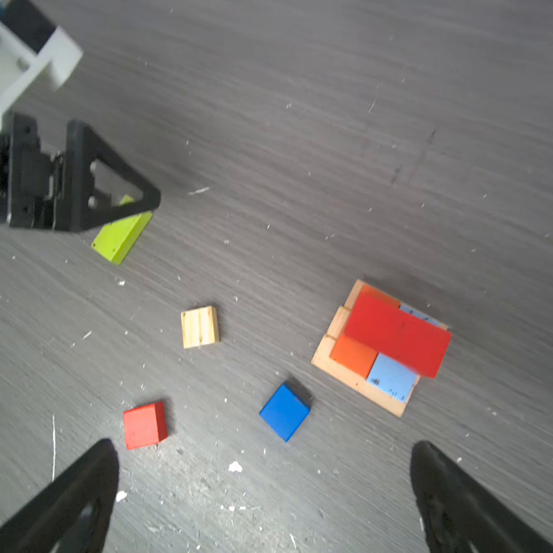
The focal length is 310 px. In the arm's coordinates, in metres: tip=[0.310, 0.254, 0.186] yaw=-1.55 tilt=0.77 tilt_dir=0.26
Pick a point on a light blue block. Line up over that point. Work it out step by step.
Light blue block: at (389, 377)
Where the gripper would land: (310, 401)
Gap right in the picture ≈ 0.058 m
Gap up in the picture ≈ 0.018 m
Picture right, in the arm's axes = (cos(yaw), sin(yaw)) = (cos(-1.55), sin(-1.55)) = (0.021, -1.000)
Picture up, in the arm's axes = (-sin(yaw), cos(yaw)) = (1.000, 0.021)
Move = gap right × picture right + gap up × picture up = 0.058 × (0.021, -1.000) + 0.018 × (1.000, 0.021) = (0.019, -0.058) m
New position = tip + move = (0.310, 0.254) + (0.019, -0.058) = (0.329, 0.196) m
Distance to move = √(0.019² + (-0.058)²) = 0.061 m
Lined up before the move (within 0.02 m)? 0.061 ≥ 0.02, so no
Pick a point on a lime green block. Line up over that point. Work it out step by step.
Lime green block: at (119, 235)
Where the gripper would land: (310, 401)
Gap right in the picture ≈ -0.178 m
Gap up in the picture ≈ 0.144 m
Picture right, in the arm's axes = (cos(yaw), sin(yaw)) = (cos(-1.55), sin(-1.55)) = (0.021, -1.000)
Picture up, in the arm's axes = (-sin(yaw), cos(yaw)) = (1.000, 0.021)
Move = gap right × picture right + gap up × picture up = -0.178 × (0.021, -1.000) + 0.144 × (1.000, 0.021) = (0.140, 0.181) m
New position = tip + move = (0.310, 0.254) + (0.140, 0.181) = (0.450, 0.435) m
Distance to move = √(0.140² + 0.181²) = 0.229 m
Lined up before the move (within 0.02 m)? 0.229 ≥ 0.02, so no
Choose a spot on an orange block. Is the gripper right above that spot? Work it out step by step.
Orange block: at (355, 355)
Where the gripper would land: (310, 401)
Gap right in the picture ≈ 0.037 m
Gap up in the picture ≈ 0.032 m
Picture right, in the arm's axes = (cos(yaw), sin(yaw)) = (cos(-1.55), sin(-1.55)) = (0.021, -1.000)
Picture up, in the arm's axes = (-sin(yaw), cos(yaw)) = (1.000, 0.021)
Move = gap right × picture right + gap up × picture up = 0.037 × (0.021, -1.000) + 0.032 × (1.000, 0.021) = (0.033, -0.036) m
New position = tip + move = (0.310, 0.254) + (0.033, -0.036) = (0.343, 0.218) m
Distance to move = √(0.033² + (-0.036)²) = 0.049 m
Lined up (within 0.02 m)? 0.049 ≥ 0.02, so no
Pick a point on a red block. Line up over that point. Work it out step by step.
Red block: at (143, 419)
Where the gripper would land: (310, 401)
Gap right in the picture ≈ -0.140 m
Gap up in the picture ≈ -0.014 m
Picture right, in the arm's axes = (cos(yaw), sin(yaw)) = (cos(-1.55), sin(-1.55)) = (0.021, -1.000)
Picture up, in the arm's axes = (-sin(yaw), cos(yaw)) = (1.000, 0.021)
Move = gap right × picture right + gap up × picture up = -0.140 × (0.021, -1.000) + (-0.014) × (1.000, 0.021) = (-0.017, 0.140) m
New position = tip + move = (0.310, 0.254) + (-0.017, 0.140) = (0.293, 0.394) m
Distance to move = √((-0.017)² + 0.140²) = 0.141 m
Lined up before the move (within 0.02 m)? 0.141 ≥ 0.02, so no
